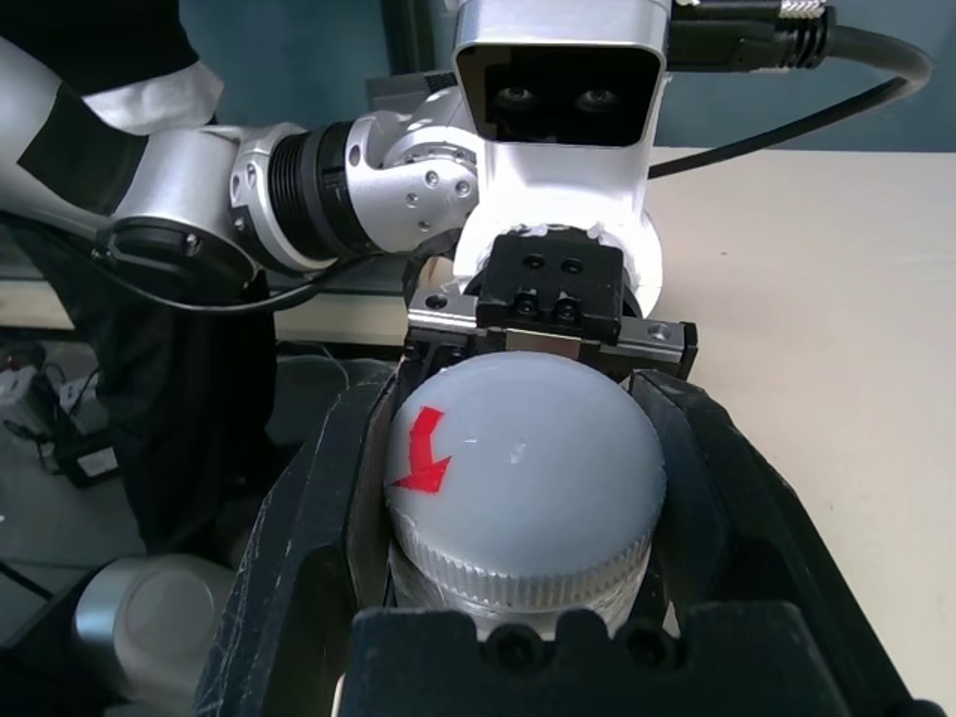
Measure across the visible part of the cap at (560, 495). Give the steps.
Actual size ≈ 4.9 cm
Endpoints: (386, 495), (663, 495)
Size in the image = 663 − 386 = 277 px
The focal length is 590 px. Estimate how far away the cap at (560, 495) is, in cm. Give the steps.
Distance = focal length × actual size / size in the image = 590 × 4.9 / 277 = 10.4 cm
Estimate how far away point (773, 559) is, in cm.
8.0
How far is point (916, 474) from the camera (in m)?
0.312
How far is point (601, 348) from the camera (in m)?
0.161
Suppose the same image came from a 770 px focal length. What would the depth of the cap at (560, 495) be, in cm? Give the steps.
Distance = focal length × actual size / size in the image = 770 × 4.9 / 277 = 13.6 cm
